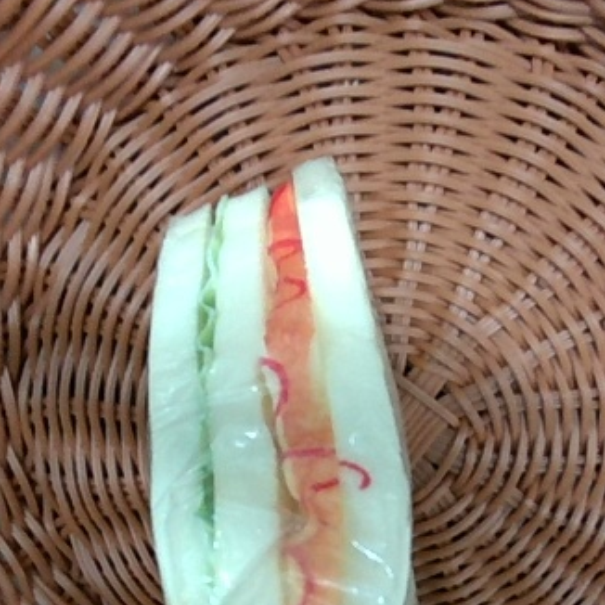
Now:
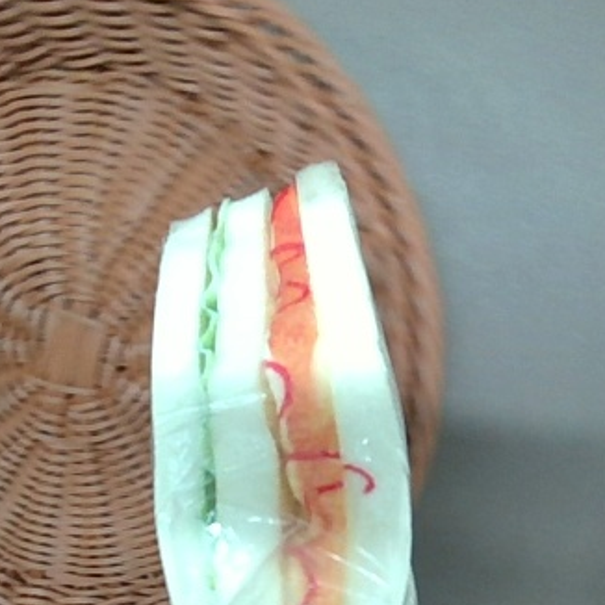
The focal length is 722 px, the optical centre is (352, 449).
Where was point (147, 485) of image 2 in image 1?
out of view
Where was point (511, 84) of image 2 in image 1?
out of view
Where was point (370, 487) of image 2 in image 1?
moved
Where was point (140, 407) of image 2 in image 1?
[434, 519]
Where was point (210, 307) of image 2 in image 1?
moved
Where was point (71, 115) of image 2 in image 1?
[494, 101]
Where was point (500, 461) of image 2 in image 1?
out of view
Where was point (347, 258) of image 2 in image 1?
moved
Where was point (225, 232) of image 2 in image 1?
moved
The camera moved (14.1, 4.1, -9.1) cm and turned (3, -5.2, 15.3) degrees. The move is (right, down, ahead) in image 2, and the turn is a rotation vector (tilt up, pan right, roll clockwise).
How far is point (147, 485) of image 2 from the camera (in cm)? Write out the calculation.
In image 1: out of view, so can't triangulate
Depth ≈ 31.2 cm
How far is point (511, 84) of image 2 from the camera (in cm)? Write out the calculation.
In image 1: out of view, so can't triangulate
Depth ≈ 28.0 cm
